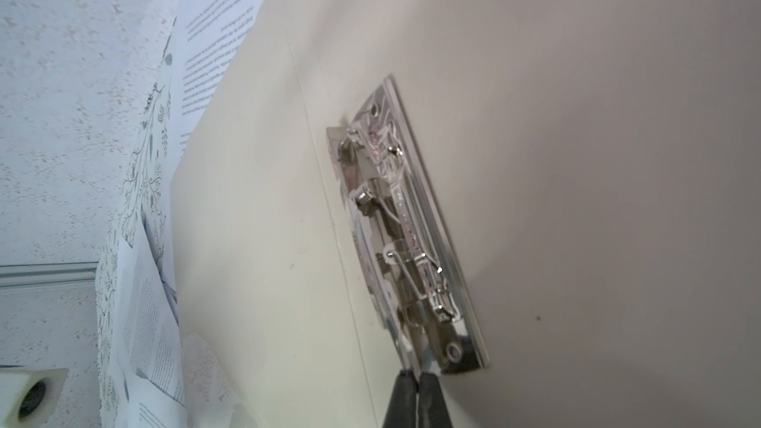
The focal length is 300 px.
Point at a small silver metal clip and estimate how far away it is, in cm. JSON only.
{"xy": [405, 253], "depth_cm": 10.3}
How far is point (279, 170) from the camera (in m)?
0.15
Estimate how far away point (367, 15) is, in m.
0.12
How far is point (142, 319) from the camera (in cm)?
35.3
